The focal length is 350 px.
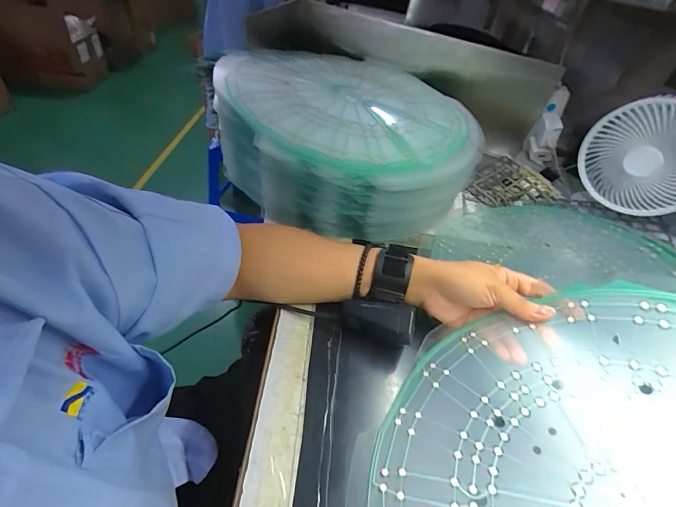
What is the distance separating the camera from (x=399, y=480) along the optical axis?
264 mm

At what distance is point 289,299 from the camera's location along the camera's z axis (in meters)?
0.363

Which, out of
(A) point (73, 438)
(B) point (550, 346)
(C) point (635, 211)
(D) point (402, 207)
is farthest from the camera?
(C) point (635, 211)

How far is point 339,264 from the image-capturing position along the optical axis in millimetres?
348

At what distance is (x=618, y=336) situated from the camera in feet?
0.957

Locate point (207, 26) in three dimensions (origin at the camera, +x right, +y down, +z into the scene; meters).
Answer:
(-0.392, -0.682, 1.037)

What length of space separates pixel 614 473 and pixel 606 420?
0.036 metres

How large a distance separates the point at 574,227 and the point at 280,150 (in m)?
0.440

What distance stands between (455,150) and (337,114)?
0.520ft

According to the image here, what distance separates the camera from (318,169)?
389 mm

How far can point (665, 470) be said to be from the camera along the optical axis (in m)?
0.233

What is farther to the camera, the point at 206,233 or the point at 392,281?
the point at 392,281

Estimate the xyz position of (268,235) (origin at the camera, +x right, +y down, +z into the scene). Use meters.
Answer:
(-0.070, -0.018, 0.349)

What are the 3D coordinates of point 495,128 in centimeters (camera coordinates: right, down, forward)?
(27.8, -22.0, 60.8)

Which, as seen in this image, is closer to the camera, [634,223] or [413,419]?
[413,419]

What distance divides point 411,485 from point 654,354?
0.217 metres

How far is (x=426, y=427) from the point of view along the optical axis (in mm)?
289

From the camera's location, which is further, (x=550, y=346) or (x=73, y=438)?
(x=550, y=346)

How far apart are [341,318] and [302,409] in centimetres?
9.2

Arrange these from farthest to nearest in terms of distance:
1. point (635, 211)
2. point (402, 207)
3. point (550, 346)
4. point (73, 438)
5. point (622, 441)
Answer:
1. point (635, 211)
2. point (402, 207)
3. point (550, 346)
4. point (622, 441)
5. point (73, 438)

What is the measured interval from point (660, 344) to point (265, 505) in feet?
1.077

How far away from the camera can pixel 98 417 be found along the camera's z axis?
0.227m

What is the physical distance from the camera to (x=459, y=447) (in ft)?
0.895
